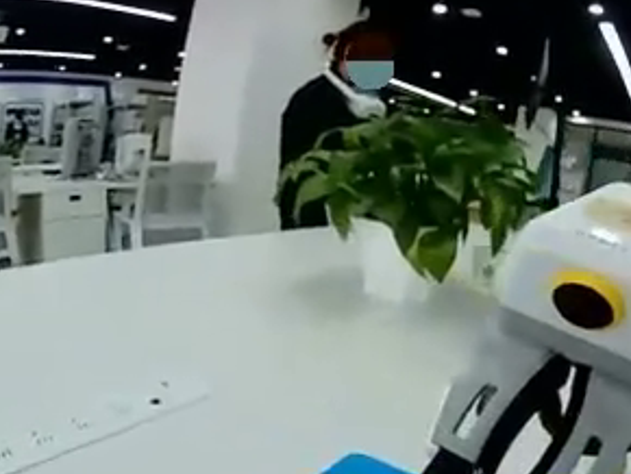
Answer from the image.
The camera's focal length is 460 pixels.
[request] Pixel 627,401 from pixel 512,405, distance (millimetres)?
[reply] 47 millimetres
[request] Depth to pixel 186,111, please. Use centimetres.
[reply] 354.7 centimetres
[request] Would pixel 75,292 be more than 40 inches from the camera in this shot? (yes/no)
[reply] no
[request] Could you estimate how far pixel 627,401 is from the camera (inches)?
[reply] 5.3 inches
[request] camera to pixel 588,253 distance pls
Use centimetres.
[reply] 12.2 centimetres
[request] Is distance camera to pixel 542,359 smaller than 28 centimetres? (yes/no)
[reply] yes
